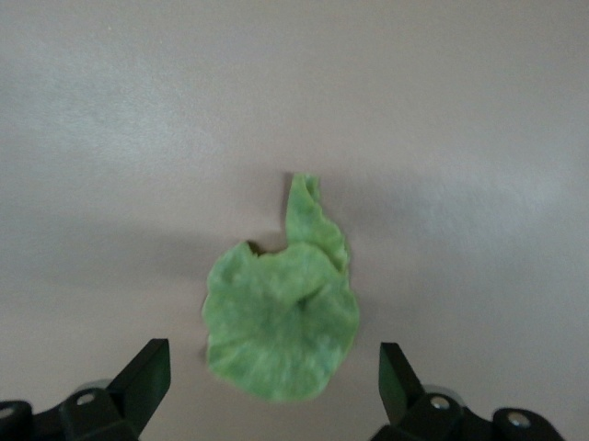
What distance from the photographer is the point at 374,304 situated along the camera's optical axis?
0.809 ft

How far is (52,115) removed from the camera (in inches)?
8.16

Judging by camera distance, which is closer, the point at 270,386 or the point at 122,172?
the point at 122,172

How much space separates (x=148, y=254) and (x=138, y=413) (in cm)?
12.0

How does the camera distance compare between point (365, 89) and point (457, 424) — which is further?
point (365, 89)

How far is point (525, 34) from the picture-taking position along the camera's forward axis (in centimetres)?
22.5

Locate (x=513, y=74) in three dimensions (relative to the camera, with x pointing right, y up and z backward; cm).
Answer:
(13.9, 9.7, -22.8)

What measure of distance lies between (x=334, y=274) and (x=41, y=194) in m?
0.184

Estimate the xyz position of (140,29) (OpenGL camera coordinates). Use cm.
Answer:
(-9.1, 11.3, -20.4)

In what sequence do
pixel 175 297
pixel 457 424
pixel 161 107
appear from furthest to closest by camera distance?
pixel 175 297, pixel 161 107, pixel 457 424

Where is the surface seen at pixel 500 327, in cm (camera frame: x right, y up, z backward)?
(14.8, -7.5, -25.9)

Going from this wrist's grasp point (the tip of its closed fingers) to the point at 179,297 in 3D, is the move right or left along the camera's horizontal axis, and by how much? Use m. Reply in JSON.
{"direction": "left", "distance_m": 0.067}

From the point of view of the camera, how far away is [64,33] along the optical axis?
20.1 cm

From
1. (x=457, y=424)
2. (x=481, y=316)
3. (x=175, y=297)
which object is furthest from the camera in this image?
(x=481, y=316)

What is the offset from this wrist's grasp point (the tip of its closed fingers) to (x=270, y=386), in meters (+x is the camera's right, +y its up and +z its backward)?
(-0.009, -0.051, -0.084)

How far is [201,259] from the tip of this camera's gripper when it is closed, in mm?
93

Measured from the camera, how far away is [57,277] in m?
0.223

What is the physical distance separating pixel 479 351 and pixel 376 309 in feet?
0.284

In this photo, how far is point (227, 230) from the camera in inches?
9.00

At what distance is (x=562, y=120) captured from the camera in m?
0.237

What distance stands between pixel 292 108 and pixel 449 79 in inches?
4.02

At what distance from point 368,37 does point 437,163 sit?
9.0 cm

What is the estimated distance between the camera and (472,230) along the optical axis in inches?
9.59

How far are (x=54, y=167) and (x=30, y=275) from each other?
7.0 cm

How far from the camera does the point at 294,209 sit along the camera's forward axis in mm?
222

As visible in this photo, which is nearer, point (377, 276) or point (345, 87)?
point (345, 87)

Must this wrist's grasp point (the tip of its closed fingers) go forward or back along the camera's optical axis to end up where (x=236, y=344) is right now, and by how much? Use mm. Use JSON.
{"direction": "forward", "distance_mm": 75}
